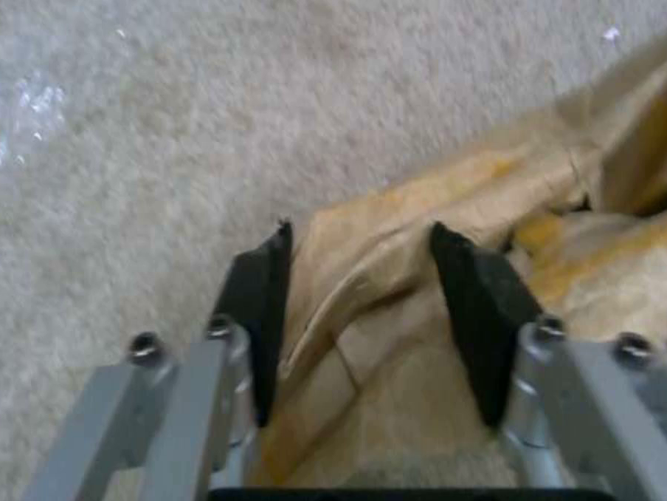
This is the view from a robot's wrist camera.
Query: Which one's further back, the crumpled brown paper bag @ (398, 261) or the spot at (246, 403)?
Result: The crumpled brown paper bag @ (398, 261).
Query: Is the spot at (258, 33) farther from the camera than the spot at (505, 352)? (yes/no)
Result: Yes.
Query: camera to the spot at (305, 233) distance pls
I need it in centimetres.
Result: About 13.7cm.
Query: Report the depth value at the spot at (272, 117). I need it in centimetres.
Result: About 16.7cm.
